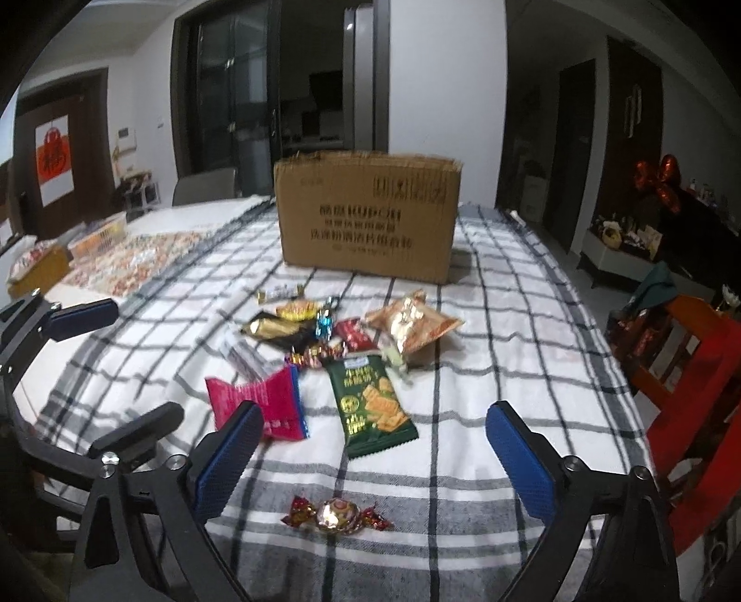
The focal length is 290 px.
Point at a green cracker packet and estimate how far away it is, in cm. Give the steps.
Location: (371, 408)
Edge pixels: (338, 411), (396, 395)
Size in pixels = √((396 − 338)² + (411 − 395)²) = 60 px
True size ≈ 4.6 cm
Distance = focal length × true size / size in pixels = 290 × 4.6 / 60 = 22.2 cm
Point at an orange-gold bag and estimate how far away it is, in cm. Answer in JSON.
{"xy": [410, 322], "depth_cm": 25.3}
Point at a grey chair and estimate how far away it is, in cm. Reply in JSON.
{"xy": [204, 185], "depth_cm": 87.0}
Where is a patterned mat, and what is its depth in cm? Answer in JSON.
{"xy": [135, 260], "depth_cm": 49.3}
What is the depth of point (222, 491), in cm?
6.7
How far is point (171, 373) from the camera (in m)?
0.23
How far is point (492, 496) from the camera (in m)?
0.15
